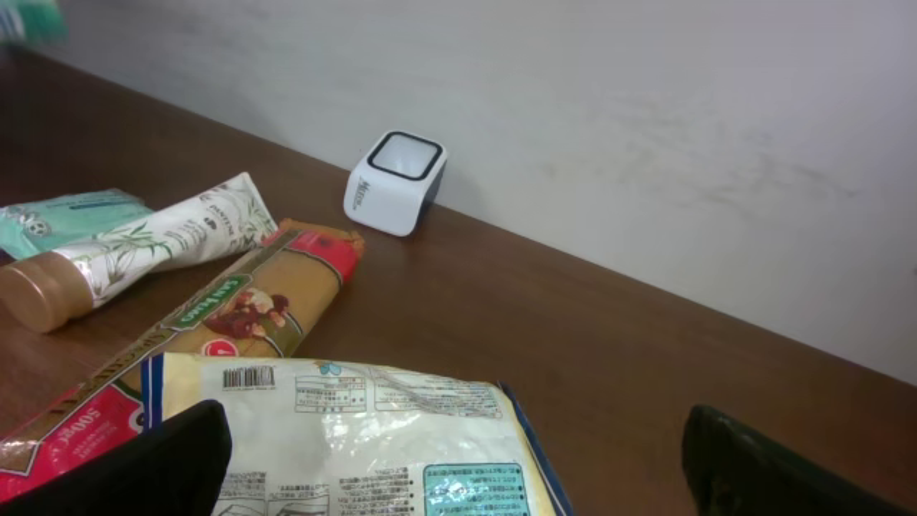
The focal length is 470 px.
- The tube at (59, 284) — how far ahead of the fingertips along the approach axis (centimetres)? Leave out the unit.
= 18.6
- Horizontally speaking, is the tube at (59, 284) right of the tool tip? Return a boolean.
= False
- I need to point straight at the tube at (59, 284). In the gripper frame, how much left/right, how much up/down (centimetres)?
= left by 25.3, then down by 6.7
